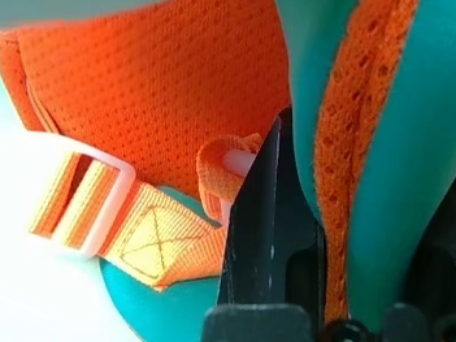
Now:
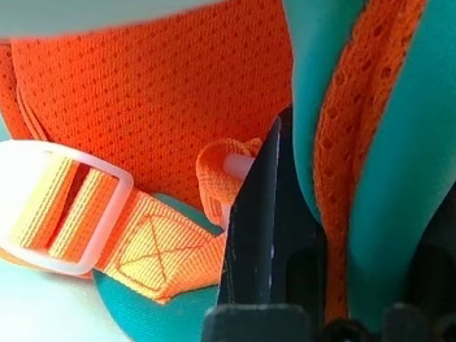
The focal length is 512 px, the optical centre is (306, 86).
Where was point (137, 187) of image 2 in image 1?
[140, 180]
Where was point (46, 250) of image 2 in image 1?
[50, 236]
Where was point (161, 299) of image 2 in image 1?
[159, 287]
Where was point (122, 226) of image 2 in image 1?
[125, 217]
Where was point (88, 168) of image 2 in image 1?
[91, 160]
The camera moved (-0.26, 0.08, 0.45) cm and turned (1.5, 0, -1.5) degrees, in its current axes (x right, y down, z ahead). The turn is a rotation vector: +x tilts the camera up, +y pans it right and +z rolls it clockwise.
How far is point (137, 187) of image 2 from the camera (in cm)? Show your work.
In image 1: (140, 180)
Lens distortion: small
Corrected for the turn = (140, 180) rotated by (-1.5, 0, 1.5) degrees = (137, 190)
Parallax in y = 190 - 187 = 3 px, too small to triangulate
Depth by eye ≈ 14.6 cm
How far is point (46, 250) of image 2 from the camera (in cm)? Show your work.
In image 1: (50, 236)
Lens distortion: small
Corrected for the turn = (50, 236) rotated by (-1.5, 0, 1.5) degrees = (44, 244)
Parallax in y = 244 - 250 = -6 px, too small to triangulate
Depth by eye ≈ 14.1 cm
